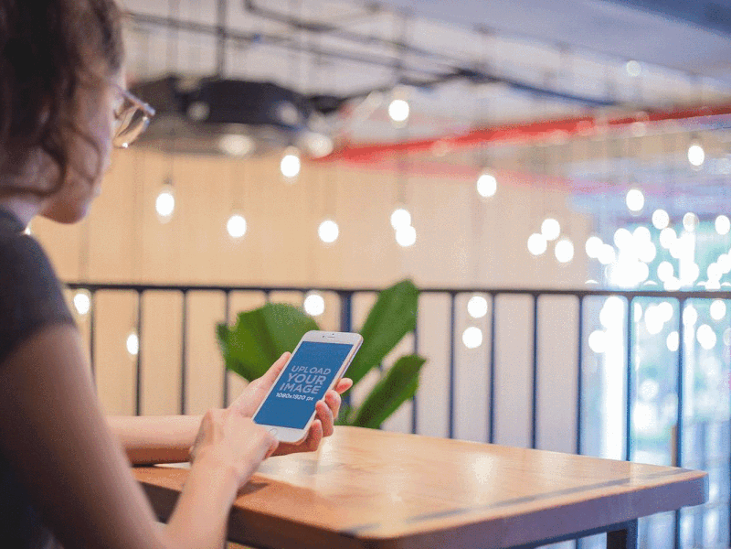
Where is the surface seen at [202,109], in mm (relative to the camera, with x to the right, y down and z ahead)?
(-650, -658, 3611)

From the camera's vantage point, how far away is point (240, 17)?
6363 mm

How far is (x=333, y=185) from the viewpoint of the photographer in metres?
9.86

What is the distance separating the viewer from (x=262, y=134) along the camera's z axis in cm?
368

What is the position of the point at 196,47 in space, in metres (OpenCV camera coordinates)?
(-1.34, -1.80, 7.18)

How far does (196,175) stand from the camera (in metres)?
8.95

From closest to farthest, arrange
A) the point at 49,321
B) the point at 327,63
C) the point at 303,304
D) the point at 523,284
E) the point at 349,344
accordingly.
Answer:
the point at 49,321, the point at 349,344, the point at 303,304, the point at 327,63, the point at 523,284

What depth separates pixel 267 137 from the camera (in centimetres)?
372

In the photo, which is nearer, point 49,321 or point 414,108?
point 49,321

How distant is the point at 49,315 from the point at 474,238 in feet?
34.4

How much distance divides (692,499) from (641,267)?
371 inches

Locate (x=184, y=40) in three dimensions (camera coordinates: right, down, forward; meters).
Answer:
(-1.39, -1.79, 6.95)

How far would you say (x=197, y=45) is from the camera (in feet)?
23.3

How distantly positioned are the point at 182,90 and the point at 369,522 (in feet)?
10.3

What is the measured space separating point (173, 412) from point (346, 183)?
3066mm

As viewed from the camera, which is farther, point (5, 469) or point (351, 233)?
point (351, 233)

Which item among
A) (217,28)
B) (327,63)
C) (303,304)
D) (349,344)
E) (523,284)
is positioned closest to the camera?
(349,344)

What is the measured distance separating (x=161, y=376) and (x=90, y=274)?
3.99 feet

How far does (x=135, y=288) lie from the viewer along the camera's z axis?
8.43 feet

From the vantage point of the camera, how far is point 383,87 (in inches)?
223

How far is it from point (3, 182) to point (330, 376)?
525mm

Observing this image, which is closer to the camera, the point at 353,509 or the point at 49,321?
the point at 49,321

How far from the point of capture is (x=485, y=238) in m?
11.3
